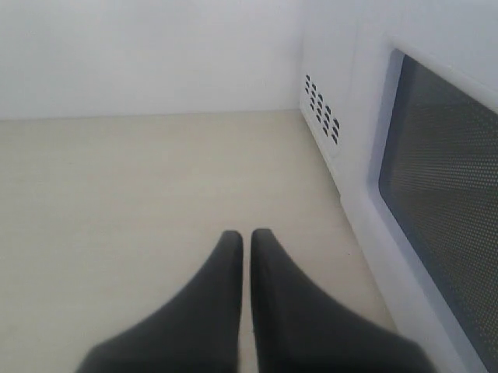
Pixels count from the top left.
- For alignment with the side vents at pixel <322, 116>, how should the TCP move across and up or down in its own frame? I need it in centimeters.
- Move the gripper 9.2 centimetres right and 3.4 centimetres down.
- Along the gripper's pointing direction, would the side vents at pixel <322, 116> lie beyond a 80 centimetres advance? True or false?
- False
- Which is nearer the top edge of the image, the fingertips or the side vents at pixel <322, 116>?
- The side vents at pixel <322, 116> is closer to the top edge than the fingertips.
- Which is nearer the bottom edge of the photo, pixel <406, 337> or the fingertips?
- Pixel <406, 337> is nearer the bottom of the photo than the fingertips.
